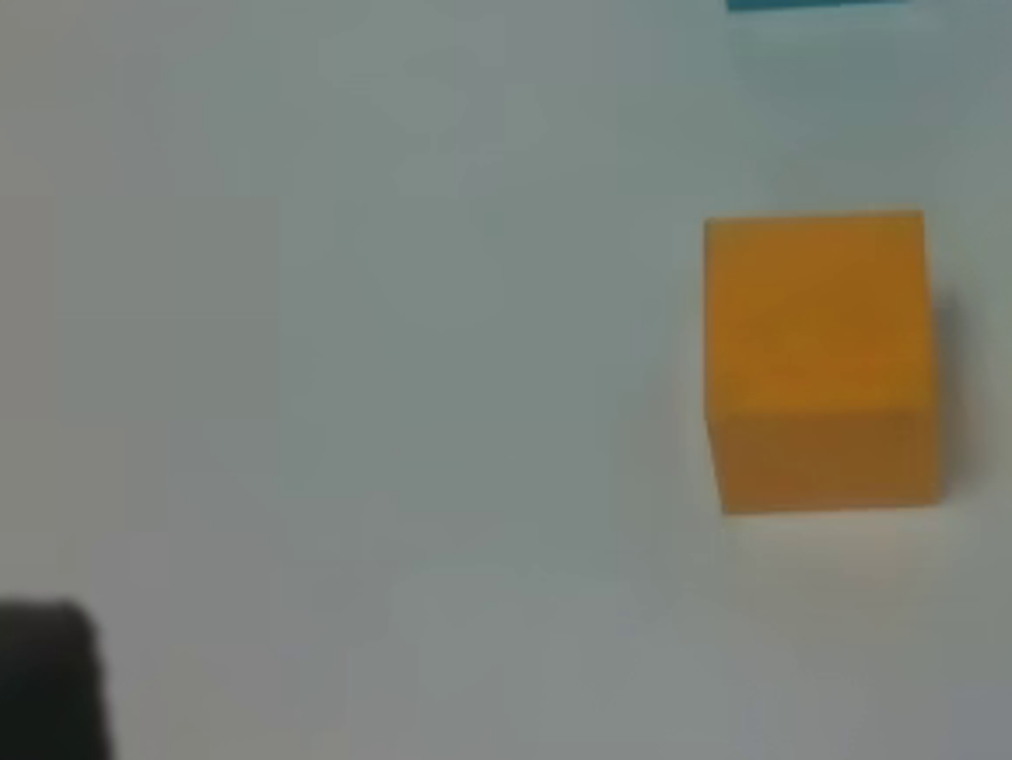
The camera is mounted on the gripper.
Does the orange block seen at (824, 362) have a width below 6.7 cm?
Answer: yes
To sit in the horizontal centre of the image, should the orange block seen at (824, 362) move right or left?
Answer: left
